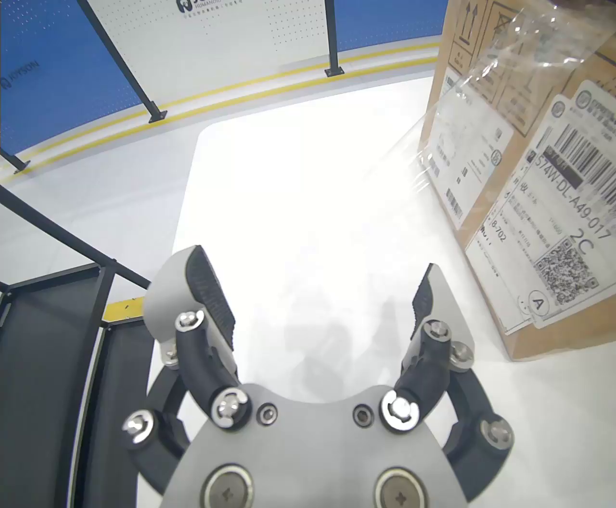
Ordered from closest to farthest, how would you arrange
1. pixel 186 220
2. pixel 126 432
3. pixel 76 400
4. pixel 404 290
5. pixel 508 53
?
pixel 126 432, pixel 508 53, pixel 404 290, pixel 186 220, pixel 76 400

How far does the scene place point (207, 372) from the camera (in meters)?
0.064

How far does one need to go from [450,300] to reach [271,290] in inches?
6.19

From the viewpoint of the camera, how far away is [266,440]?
52 millimetres

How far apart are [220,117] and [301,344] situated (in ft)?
6.323

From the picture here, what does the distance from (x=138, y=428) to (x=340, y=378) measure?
0.444ft

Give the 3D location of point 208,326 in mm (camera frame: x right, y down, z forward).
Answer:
(-36, 25, 77)

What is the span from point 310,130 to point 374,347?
0.311 meters

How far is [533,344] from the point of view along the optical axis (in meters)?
0.133

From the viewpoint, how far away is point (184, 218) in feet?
0.922

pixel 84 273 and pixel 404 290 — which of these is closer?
pixel 404 290

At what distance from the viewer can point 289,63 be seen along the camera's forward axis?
176.9cm

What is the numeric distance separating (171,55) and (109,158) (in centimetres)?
86.4

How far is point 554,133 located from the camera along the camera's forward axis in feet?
0.342

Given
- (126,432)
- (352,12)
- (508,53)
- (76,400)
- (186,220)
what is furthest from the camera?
(352,12)

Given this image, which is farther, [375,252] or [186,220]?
[186,220]

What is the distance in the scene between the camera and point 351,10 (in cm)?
147.0

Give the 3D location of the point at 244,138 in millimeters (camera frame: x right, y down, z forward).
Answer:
(-108, -182, 356)

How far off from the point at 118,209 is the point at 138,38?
1198 mm

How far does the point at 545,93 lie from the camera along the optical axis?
0.104m

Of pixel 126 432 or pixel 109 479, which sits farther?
pixel 109 479

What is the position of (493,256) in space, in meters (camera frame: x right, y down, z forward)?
(0.134, 0.002, 0.167)

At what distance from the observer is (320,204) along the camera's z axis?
0.262 metres
